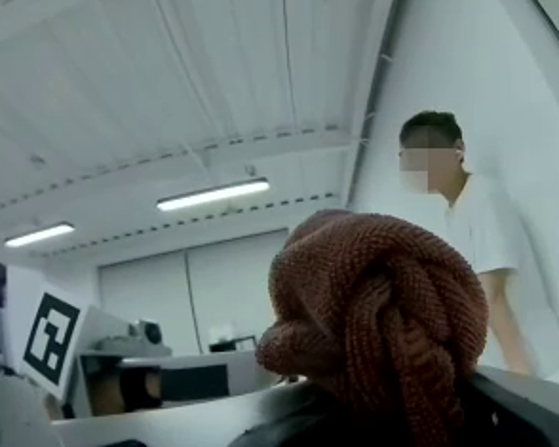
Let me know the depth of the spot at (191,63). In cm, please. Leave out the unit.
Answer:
201.0
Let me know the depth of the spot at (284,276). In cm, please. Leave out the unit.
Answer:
9.8
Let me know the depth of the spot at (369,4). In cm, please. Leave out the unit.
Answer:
153.6
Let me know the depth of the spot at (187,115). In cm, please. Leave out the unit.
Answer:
251.3
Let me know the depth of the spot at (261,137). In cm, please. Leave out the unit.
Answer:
291.3
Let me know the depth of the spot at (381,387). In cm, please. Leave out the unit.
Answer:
7.2
